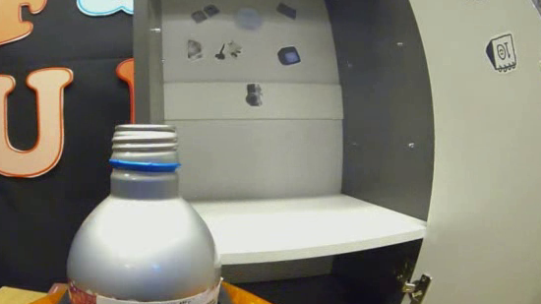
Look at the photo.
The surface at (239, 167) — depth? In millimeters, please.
560 mm.
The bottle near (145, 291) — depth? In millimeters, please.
86 mm.
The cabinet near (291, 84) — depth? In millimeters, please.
586 mm.
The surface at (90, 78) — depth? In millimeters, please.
603 mm.
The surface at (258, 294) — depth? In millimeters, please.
523 mm.
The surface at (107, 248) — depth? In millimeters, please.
89 mm.
